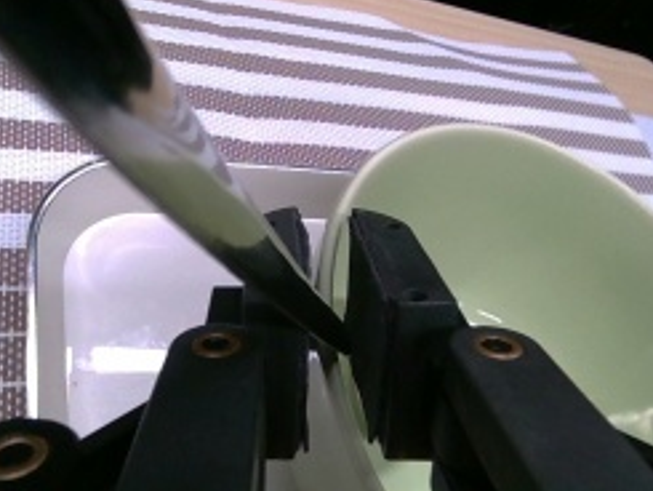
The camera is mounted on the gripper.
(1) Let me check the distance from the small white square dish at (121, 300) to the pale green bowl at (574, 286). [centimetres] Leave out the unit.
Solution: 12.6
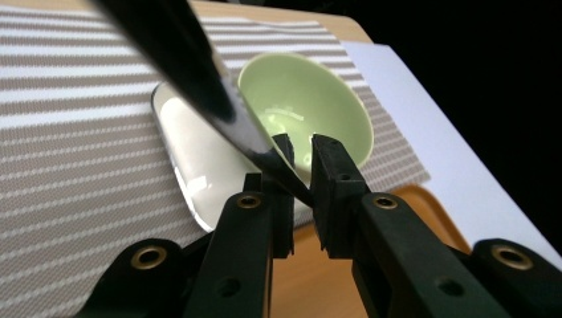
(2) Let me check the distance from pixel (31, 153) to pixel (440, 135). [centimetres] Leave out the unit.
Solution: 47.1
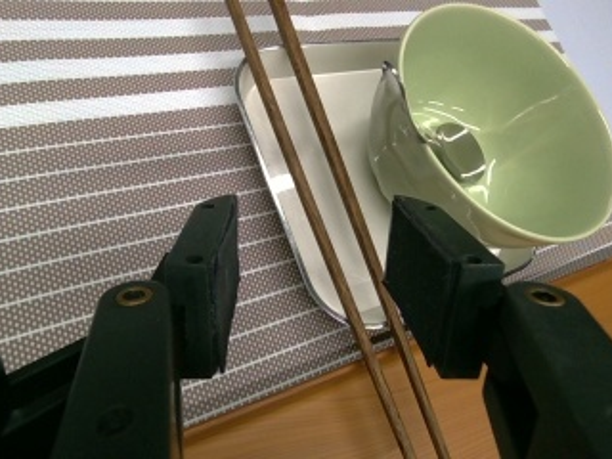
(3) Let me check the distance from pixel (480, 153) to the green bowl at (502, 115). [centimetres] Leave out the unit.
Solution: 2.5
